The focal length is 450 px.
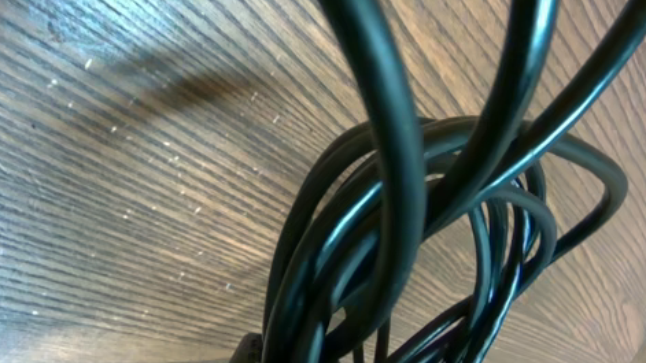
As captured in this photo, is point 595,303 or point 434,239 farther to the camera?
point 595,303

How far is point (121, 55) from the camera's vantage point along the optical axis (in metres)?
0.124

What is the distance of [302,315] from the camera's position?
8.0 cm

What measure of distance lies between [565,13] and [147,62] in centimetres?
22.2

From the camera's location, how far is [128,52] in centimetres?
12.5

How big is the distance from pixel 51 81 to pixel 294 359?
0.097 metres

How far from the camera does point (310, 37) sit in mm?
159

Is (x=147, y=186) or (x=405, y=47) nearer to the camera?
(x=147, y=186)

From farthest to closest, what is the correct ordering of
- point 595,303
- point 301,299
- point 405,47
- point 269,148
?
point 595,303
point 405,47
point 269,148
point 301,299

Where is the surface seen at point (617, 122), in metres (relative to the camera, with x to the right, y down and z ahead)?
(0.216, -0.043, 0.342)

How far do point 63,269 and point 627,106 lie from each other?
14.86 inches

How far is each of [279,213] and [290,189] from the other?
0.010 m

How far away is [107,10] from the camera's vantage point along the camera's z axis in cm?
11.8

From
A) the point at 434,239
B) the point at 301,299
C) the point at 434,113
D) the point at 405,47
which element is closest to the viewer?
the point at 301,299

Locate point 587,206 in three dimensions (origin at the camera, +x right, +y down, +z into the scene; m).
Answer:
(0.212, 0.020, 0.371)

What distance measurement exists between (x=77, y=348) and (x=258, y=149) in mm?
95

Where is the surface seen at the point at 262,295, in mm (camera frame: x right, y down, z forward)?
(-27, 50, 191)

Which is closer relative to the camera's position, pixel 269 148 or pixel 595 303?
pixel 269 148

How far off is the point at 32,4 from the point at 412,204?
107mm

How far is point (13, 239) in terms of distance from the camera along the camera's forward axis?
4.83 inches

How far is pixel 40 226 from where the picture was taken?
0.414 ft

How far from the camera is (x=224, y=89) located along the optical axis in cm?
14.6

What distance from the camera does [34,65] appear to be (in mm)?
112
